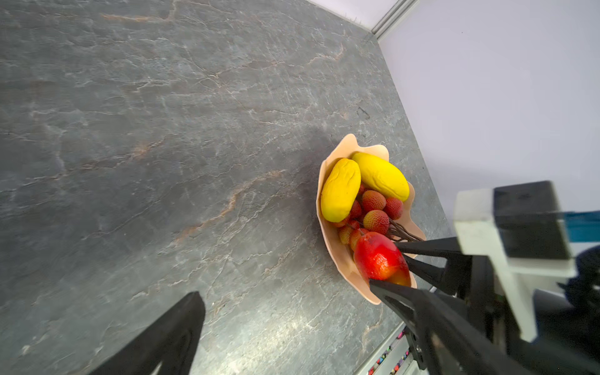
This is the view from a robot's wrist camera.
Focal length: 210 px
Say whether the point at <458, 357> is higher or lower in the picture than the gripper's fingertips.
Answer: lower
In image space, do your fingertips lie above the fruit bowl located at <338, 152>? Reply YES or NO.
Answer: NO
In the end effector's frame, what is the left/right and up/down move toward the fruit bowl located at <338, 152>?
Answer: 2.5 in right, 1.0 in down
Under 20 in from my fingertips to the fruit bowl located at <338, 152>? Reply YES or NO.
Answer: YES
